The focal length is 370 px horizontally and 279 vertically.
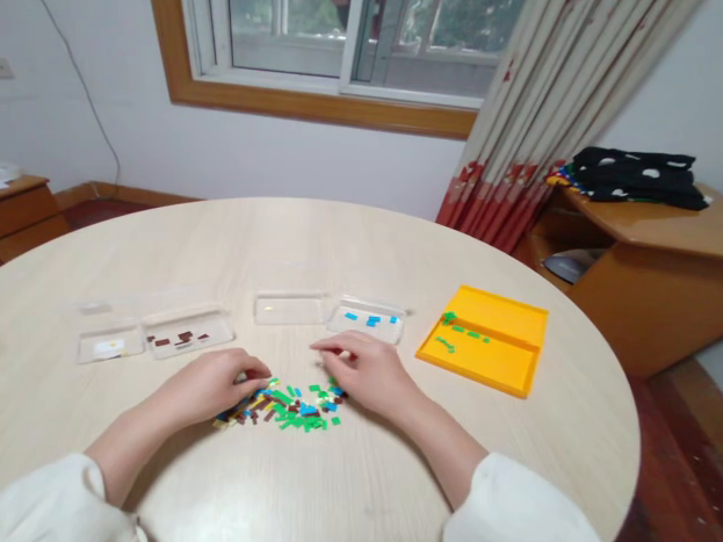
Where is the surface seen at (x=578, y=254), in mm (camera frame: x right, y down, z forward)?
(820, -75, 1559)

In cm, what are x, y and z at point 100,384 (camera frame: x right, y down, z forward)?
(-27.2, 15.7, 34.5)

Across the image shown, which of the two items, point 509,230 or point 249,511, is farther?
point 509,230

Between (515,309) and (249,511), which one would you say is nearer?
(249,511)

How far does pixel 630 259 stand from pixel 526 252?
0.825 meters

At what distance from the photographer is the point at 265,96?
1.643 m

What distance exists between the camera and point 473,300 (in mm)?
556

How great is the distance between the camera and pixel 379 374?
321 millimetres

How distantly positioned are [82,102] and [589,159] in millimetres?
2260

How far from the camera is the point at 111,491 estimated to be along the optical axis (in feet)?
0.715

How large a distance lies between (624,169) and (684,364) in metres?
0.968

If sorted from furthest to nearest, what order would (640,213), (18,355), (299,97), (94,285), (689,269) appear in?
(299,97)
(640,213)
(689,269)
(94,285)
(18,355)

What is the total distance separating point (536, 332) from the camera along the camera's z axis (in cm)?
50.8

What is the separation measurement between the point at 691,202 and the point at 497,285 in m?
1.187

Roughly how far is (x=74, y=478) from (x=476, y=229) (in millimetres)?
1846

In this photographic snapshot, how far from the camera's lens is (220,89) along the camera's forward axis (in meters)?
1.633

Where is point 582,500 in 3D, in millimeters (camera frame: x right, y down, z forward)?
(187, 261, 325)

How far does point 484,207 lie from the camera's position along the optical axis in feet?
5.774

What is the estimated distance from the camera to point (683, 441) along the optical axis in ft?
4.206

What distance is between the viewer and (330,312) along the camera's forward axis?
0.487 metres

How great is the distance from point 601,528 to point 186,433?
36.1 centimetres

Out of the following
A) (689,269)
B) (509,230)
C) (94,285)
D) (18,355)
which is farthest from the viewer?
(509,230)
